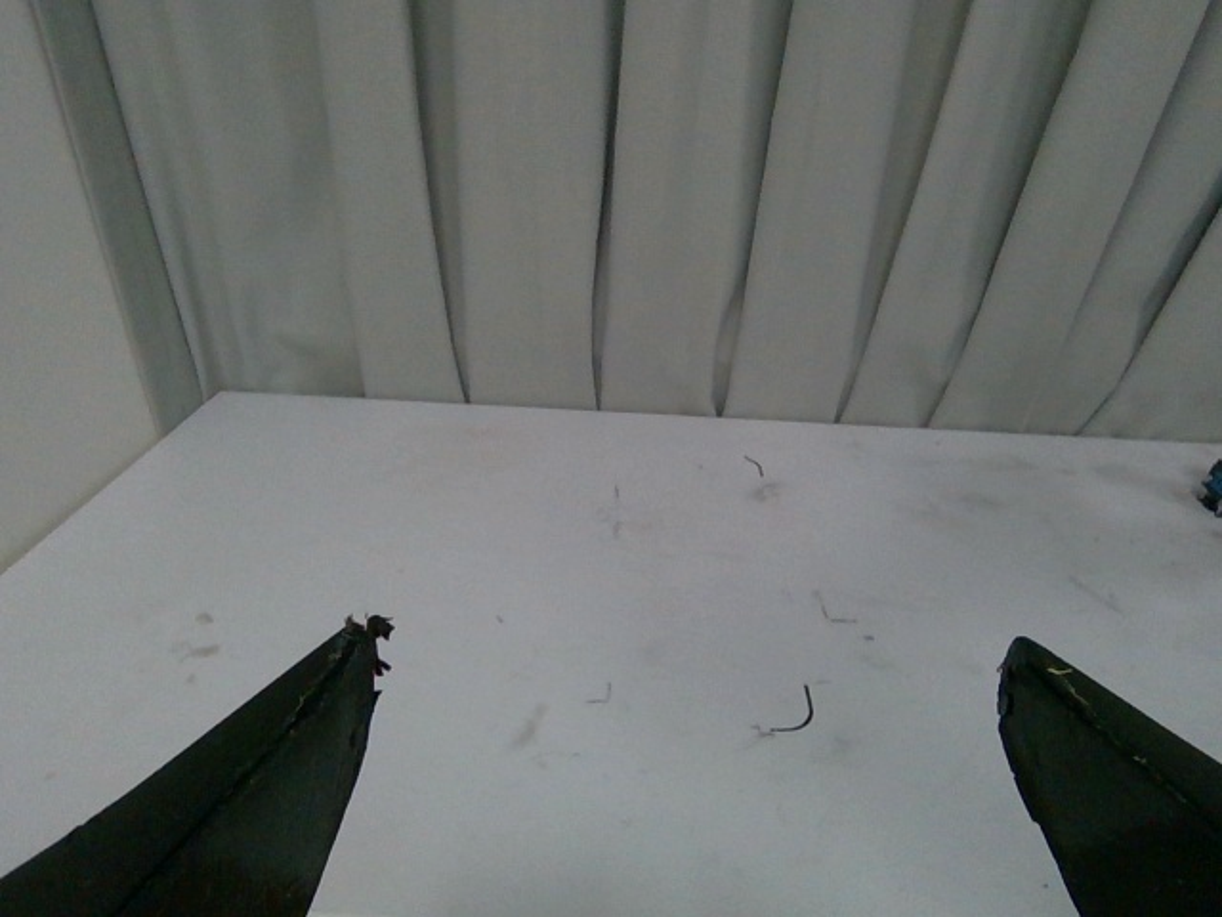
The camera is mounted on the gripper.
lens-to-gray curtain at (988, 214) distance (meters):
0.596
